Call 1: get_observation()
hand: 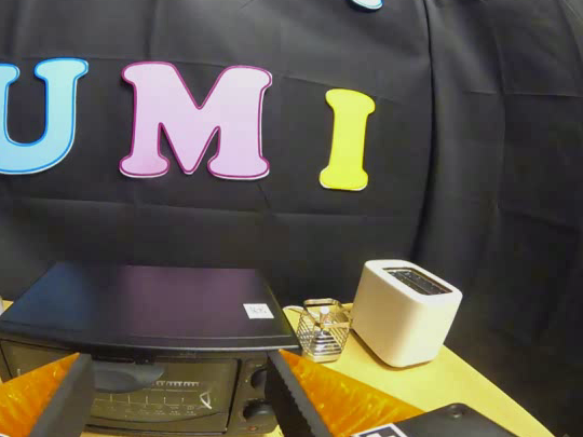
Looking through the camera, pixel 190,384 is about 308 mm away.
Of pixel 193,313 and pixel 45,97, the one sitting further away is pixel 45,97.
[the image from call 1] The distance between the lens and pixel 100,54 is 657 mm.
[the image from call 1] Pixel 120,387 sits 252 mm from the camera.
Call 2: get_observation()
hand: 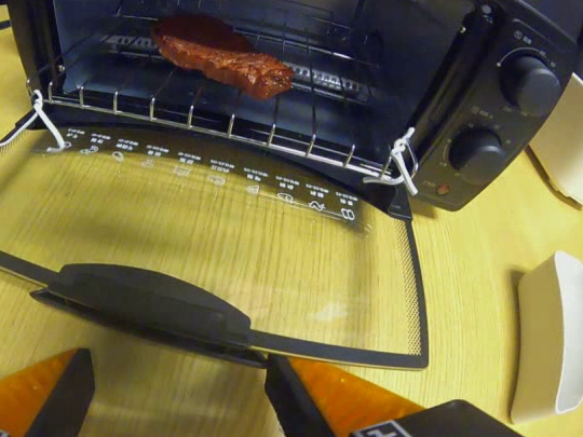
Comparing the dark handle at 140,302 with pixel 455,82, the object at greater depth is pixel 455,82.
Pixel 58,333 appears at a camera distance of 134 mm.
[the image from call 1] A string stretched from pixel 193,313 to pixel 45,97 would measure 675 mm.
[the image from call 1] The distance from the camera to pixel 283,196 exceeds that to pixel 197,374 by 602 mm.
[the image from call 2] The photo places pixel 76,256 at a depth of 160 mm.
